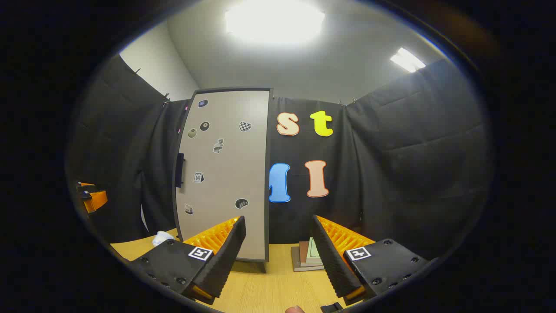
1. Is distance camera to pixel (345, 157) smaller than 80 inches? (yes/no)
yes
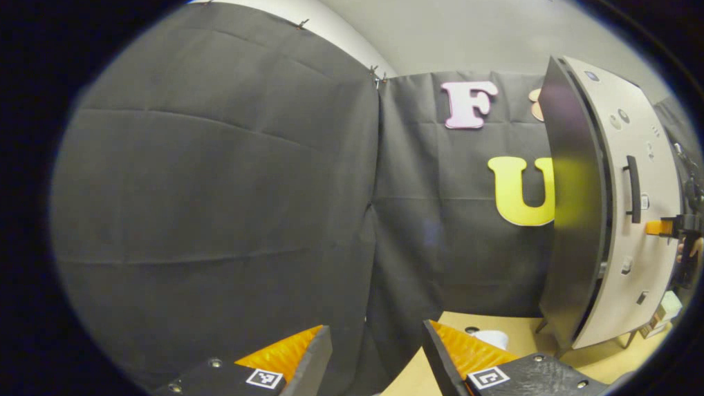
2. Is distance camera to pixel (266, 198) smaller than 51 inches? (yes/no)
yes
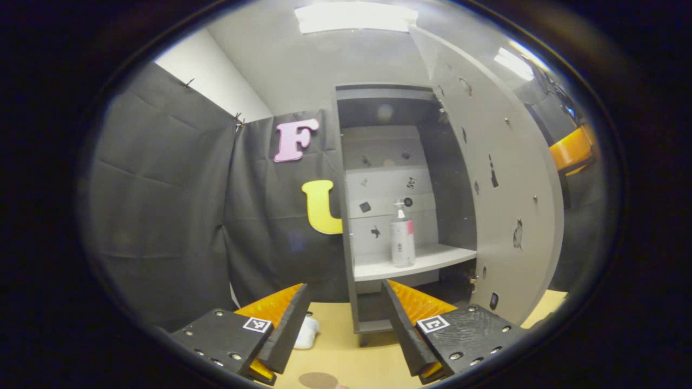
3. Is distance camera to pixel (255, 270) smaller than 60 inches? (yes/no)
yes
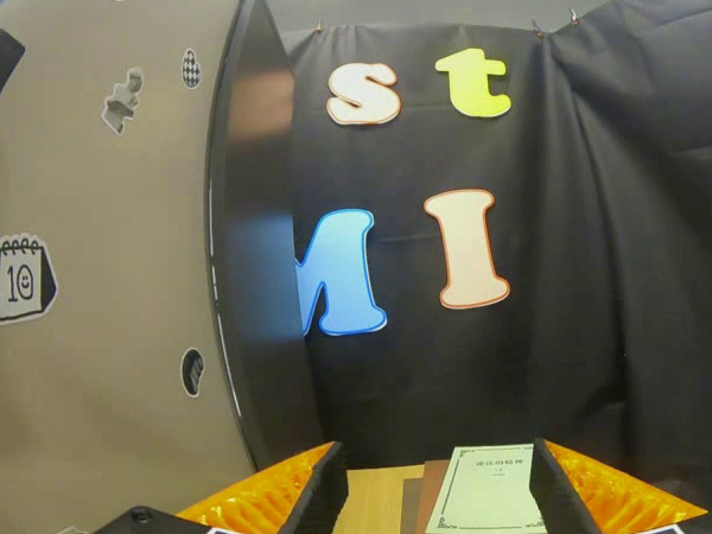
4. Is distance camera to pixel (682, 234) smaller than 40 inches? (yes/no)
yes
